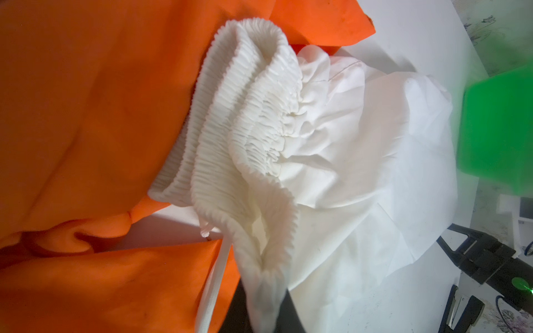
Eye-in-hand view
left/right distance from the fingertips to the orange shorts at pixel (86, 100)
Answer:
Looks like 0.070 metres to the left.
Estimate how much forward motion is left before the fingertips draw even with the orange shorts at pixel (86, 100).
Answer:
Still 0.013 metres.
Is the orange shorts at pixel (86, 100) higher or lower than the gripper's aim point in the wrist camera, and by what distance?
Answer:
0.076 metres up relative to the gripper axis.
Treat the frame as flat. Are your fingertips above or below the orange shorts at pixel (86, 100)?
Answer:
The fingertips appear below the orange shorts at pixel (86, 100) in the frame.
